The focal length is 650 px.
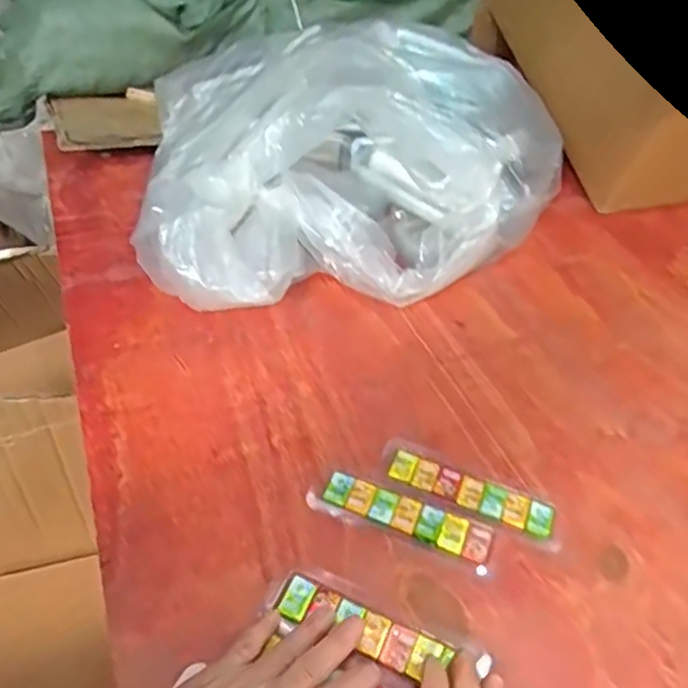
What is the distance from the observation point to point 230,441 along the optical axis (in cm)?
49.5

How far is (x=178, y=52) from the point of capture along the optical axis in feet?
2.775

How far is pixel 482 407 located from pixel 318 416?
137mm

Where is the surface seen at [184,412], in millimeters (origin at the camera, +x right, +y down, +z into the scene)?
(-127, 55, 515)

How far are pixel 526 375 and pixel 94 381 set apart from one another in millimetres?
366

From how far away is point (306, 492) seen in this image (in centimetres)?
46.7

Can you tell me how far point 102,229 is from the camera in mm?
689

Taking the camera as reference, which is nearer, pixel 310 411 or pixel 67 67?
pixel 310 411

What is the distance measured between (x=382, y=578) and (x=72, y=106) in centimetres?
73.7

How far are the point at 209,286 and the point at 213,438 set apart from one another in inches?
4.75

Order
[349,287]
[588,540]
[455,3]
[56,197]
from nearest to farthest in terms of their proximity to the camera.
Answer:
[588,540] → [349,287] → [56,197] → [455,3]

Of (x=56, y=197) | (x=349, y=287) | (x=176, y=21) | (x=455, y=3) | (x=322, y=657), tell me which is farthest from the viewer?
(x=455, y=3)

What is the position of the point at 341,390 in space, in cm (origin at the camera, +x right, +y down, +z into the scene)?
(-0.2, 3.9, 54.2)

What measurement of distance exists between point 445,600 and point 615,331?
1.091 ft

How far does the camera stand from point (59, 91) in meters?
0.841

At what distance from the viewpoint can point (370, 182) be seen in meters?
0.697

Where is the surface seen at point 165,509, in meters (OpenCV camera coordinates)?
(-0.125, 0.116, 0.453)

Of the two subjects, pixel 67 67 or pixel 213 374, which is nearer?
pixel 213 374

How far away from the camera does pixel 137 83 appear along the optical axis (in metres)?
0.863

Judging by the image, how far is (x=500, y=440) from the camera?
51.6 centimetres

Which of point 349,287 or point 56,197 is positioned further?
point 56,197

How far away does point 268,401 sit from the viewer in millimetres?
525

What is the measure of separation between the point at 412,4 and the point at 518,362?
2.018ft
